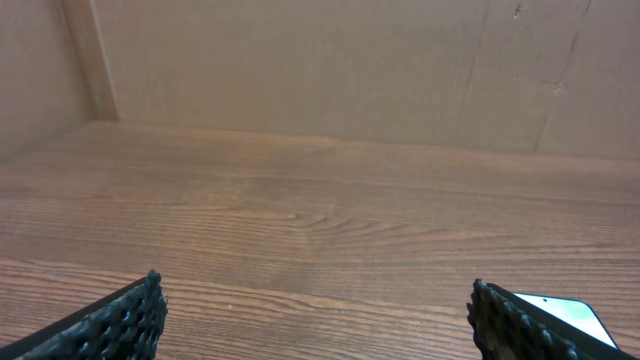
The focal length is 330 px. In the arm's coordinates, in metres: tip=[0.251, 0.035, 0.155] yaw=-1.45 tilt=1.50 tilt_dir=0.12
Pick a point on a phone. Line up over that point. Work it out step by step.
Phone: at (567, 309)
Where the gripper would land: below the picture
Error right in the picture ≈ 0.225 m
Error up in the picture ≈ 0.124 m
Picture right, in the arm's axes = (cos(yaw), sin(yaw)) = (cos(-1.45), sin(-1.45)) = (0.121, -0.993)
Picture up, in the arm's axes = (-sin(yaw), cos(yaw)) = (0.993, 0.121)
Move = error right · picture right + error up · picture up = 0.225 · (0.121, -0.993) + 0.124 · (0.993, 0.121) = (0.150, -0.208) m
Target = tip + move = (0.251, 0.035) + (0.150, -0.208) = (0.401, -0.173) m
Length of the move = √(0.150² + (-0.208)²) = 0.256 m
Lined up before moving (within 0.02 m)? 0.256 ≥ 0.02, so no
